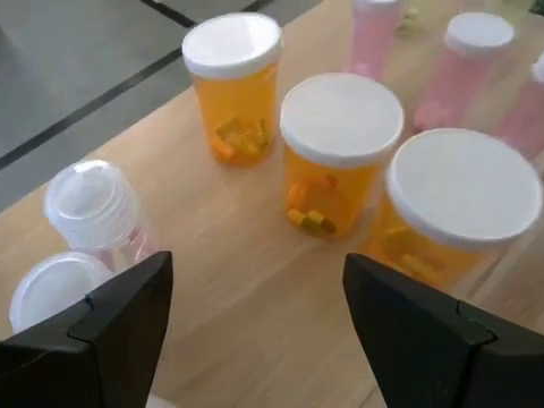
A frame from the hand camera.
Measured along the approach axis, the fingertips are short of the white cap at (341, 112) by 1.7 in.
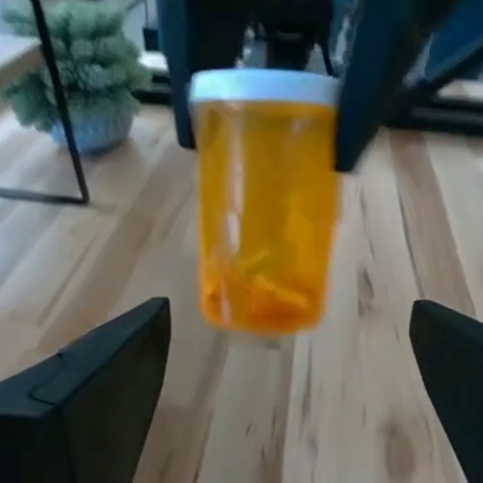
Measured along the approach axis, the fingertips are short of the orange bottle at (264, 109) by 0.4 in.
